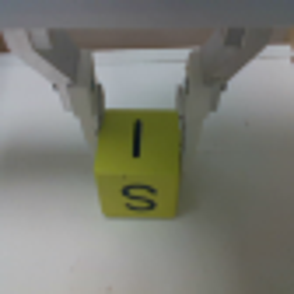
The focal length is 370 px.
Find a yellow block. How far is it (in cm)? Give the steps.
Location: (138, 162)
Edges: (96, 162), (176, 162)
Apparent span = 176 - 96 = 80 px
Real span ~ 3.5 cm
Depth = focal length * real span / apparent span = 370 * 3.5 / 80 = 16.2 cm
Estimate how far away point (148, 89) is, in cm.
21.5
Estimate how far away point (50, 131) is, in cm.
19.9
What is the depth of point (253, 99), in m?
0.212
